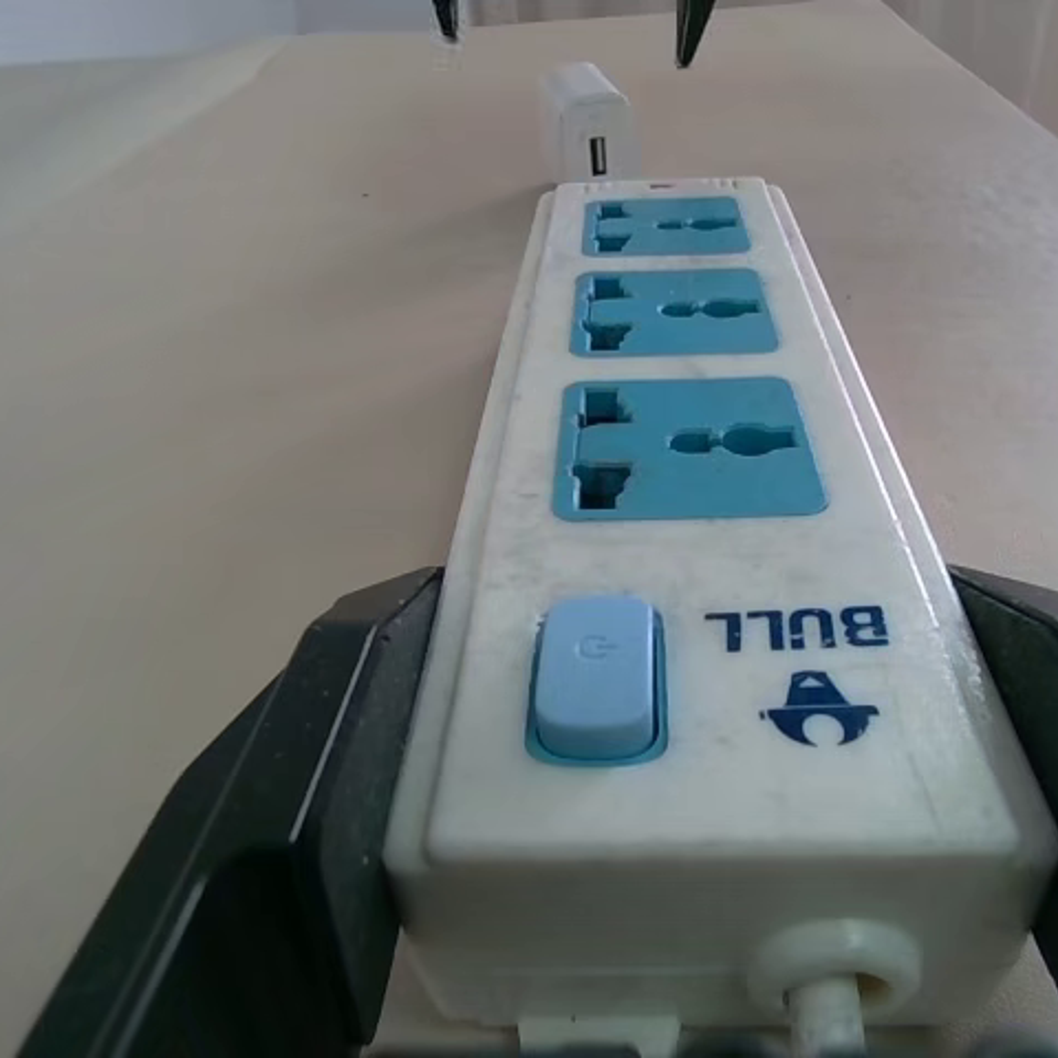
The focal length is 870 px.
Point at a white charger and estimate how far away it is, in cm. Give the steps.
Position in the image: (589, 126)
Edges: (543, 126), (631, 117)
Size in pixels = √((631 − 543)² + (126 − 117)²) = 88 px
Physical size ≈ 2.8 cm
Distance = focal length × physical size / size in pixels = 870 × 2.8 / 88 = 27.7 cm
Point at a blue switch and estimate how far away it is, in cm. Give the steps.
Position in the image: (598, 677)
Edges: (534, 681), (662, 681)
Size in pixels = 662 − 534 = 128 px
Physical size ≈ 1.2 cm
Distance = focal length × physical size / size in pixels = 870 × 1.2 / 128 = 8.2 cm
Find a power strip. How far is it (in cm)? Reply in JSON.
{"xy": [717, 787], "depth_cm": 7.1}
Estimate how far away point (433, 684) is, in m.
0.083
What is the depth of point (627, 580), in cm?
9.2
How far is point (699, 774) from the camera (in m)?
0.072
